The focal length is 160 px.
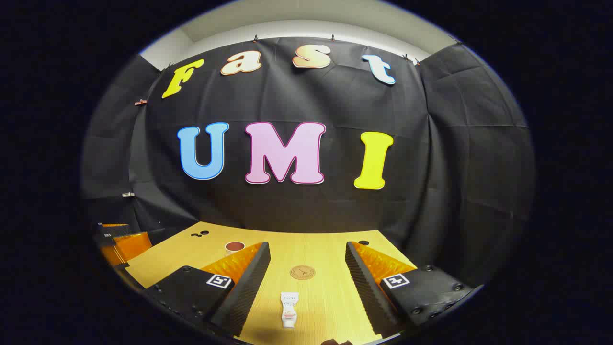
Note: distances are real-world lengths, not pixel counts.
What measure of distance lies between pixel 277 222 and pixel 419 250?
81.2 centimetres

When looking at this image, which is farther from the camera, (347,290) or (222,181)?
(222,181)

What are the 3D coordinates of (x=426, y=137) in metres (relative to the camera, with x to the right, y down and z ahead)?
(0.669, -0.250, 0.648)

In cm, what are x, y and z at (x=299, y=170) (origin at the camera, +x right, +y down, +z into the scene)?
(-3.6, -3.2, 68.5)

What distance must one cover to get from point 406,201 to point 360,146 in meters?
0.435

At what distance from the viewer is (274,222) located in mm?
759

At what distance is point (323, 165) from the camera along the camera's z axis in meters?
0.686

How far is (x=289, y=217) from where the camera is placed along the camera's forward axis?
749mm

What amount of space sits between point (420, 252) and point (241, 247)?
2.892 ft

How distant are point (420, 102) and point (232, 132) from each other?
3.437ft

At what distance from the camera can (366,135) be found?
0.655 meters

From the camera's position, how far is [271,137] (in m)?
0.645

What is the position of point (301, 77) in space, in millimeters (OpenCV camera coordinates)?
(-28, -543, 597)

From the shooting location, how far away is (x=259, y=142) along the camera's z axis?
647 millimetres

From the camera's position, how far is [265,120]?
62.9 cm

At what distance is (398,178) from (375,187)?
0.145 m

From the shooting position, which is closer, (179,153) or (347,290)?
(347,290)

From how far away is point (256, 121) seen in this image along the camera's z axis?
630mm

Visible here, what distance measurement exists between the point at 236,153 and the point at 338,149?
1.537 ft

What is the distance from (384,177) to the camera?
69.5 centimetres

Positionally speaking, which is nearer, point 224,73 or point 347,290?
point 347,290
